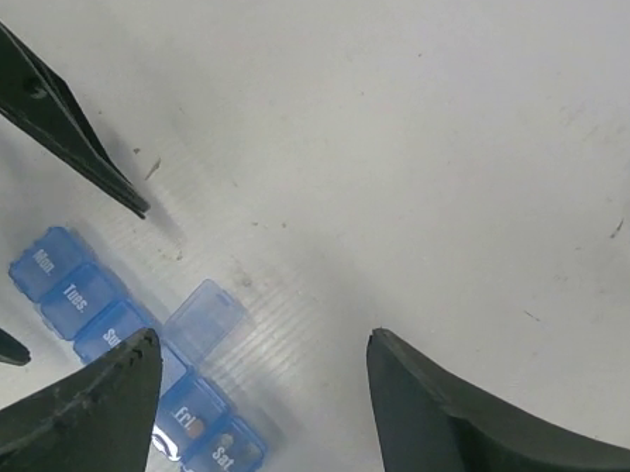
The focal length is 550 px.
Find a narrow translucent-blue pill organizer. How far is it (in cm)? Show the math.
Location: (81, 299)
Opposite edges: (68, 229), (266, 453)
Span in the image = √((266 − 68)² + (453 − 229)²) = 299 px
True span ≈ 16.5 cm
Distance from the camera = focal length × true span ÷ span in the image = 550 × 16.5 ÷ 299 = 30.4 cm
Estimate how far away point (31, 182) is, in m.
0.332
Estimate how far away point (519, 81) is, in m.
0.319
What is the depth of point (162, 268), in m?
0.316
